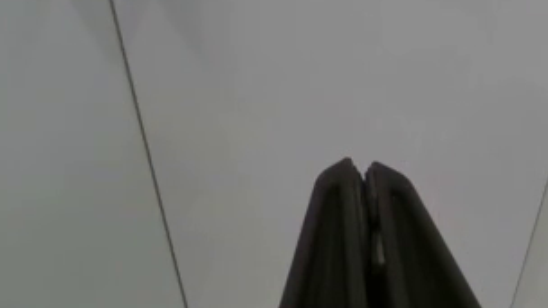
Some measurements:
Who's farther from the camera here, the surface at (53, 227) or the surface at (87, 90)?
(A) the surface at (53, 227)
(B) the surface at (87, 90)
(A)
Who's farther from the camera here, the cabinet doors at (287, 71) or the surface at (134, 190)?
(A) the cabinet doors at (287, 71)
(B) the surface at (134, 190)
(B)
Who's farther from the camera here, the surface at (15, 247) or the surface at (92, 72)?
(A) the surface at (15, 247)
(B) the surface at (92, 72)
(A)
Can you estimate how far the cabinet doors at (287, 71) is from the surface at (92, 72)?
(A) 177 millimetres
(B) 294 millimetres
(A)
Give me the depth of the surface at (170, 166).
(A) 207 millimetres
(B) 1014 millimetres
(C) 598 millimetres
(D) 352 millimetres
(C)
